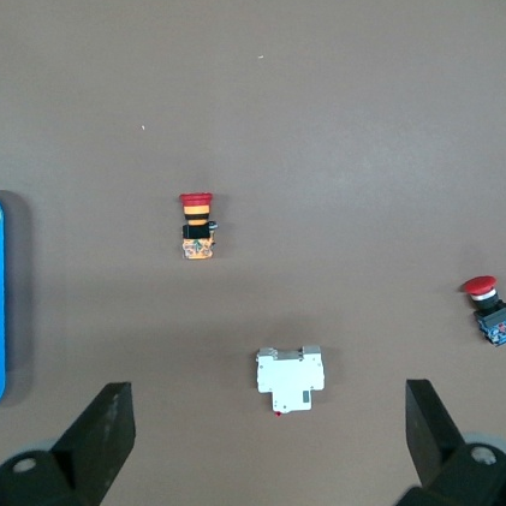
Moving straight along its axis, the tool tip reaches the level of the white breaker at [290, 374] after 35.9 cm.
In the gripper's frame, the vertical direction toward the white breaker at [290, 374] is down.
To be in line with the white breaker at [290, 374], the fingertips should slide 0.4 cm right.
